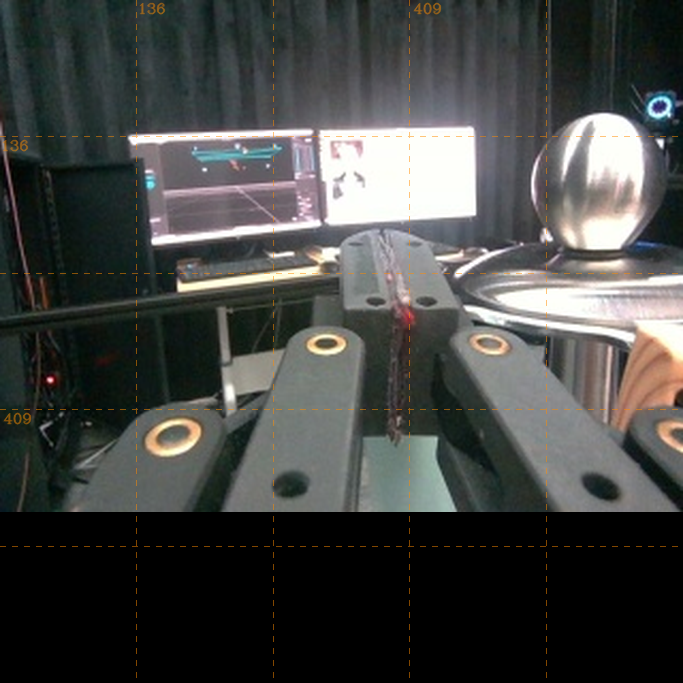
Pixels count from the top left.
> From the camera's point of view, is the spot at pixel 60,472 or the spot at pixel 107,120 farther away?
the spot at pixel 107,120
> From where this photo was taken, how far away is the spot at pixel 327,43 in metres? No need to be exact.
2.0m
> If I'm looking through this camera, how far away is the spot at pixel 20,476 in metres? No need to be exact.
1.2m
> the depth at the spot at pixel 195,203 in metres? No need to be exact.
1.5m
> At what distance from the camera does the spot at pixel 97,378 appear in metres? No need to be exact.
1.8m
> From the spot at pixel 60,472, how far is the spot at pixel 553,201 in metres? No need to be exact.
1.9m
